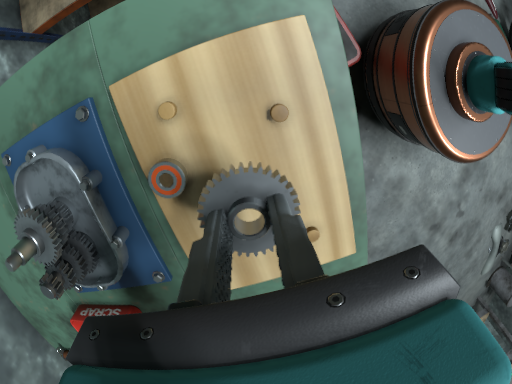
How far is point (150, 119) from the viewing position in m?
0.185

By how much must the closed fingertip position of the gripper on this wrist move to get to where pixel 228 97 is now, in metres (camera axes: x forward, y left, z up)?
(0.031, 0.017, 0.086)

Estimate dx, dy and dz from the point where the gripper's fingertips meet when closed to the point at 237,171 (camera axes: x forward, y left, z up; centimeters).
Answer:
(-0.7, 0.6, 2.6)

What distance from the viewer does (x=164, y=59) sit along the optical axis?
167 millimetres

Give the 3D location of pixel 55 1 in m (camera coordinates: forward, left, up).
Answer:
(0.359, 0.489, 0.465)

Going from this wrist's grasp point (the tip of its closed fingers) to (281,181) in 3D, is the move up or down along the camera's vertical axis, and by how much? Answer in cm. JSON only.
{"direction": "up", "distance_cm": 2.1}

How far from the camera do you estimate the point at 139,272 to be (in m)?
0.247

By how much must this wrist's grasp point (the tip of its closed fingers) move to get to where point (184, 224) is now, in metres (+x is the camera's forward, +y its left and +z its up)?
(0.073, 0.061, -0.015)

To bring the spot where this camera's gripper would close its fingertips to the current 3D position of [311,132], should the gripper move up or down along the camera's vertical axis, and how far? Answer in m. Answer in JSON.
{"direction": "up", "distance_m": 0.062}

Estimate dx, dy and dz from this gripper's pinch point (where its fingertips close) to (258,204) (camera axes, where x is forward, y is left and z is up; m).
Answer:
(-0.011, -0.005, 0.008)

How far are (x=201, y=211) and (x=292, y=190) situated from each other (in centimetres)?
5.6

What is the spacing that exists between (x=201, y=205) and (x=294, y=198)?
0.056 meters

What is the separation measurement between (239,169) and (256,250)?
5.6cm

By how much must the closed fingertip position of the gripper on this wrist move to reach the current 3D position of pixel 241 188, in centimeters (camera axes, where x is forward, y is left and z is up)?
(-0.7, 0.4, 1.7)

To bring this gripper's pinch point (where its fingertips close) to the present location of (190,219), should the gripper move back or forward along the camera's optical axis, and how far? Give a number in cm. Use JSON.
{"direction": "forward", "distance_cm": 7.1}

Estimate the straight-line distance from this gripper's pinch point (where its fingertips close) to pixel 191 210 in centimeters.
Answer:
8.6

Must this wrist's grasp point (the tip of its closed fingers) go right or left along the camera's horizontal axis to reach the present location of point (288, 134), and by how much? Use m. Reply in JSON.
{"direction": "right", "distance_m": 0.030}

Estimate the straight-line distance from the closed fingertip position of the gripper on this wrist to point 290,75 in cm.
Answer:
11.0

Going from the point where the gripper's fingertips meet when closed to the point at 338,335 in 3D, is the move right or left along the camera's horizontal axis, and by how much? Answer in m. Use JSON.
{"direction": "right", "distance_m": 0.021}

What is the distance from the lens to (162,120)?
187mm
